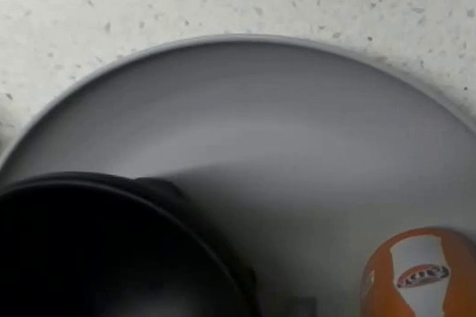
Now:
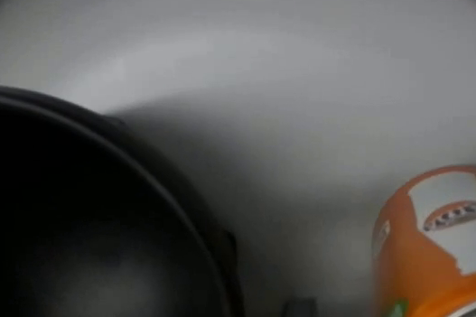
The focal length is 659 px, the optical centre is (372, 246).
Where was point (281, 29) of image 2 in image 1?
[298, 120]
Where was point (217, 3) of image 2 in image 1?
[250, 100]
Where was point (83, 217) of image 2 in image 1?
[138, 254]
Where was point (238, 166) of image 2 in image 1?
[260, 220]
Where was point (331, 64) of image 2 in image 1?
[335, 148]
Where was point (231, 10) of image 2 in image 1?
[261, 105]
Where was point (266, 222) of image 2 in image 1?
[279, 263]
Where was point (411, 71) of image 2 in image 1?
[396, 156]
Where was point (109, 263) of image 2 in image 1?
[156, 289]
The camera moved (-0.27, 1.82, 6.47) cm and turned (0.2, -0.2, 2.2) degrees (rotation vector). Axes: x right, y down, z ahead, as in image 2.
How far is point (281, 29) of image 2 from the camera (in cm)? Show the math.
Same point in image 1: (298, 120)
Lens distortion: small
With the camera's turn undone = (298, 120) rotated by (-0.2, 0.2, -2.2) degrees = (296, 125)
Shift in y = 125 − 29 = 96 px
Pixels from centre = 125 − 246 = -121 px
Depth = (focal length × move down − pixels from centre × move ahead) / shift = (659 × 1.82 − (-121) × 6.47) / 96 = (1199.38 − (-782.87)) / 96 = 1982.25 / 96 = 20.6 cm
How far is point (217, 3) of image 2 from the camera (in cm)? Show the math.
Same point in image 1: (250, 100)
Lens distortion: small
With the camera's turn undone = (250, 100) rotated by (-0.2, 0.2, -2.2) degrees = (247, 107)
Shift in y = 107 − 3 = 104 px
Pixels from centre = 107 − 246 = -139 px
Depth = (focal length × move down − pixels from centre × move ahead) / shift = (659 × 1.82 − (-139) × 6.47) / 104 = (1199.38 − (-899.33)) / 104 = 2098.71 / 104 = 20.2 cm
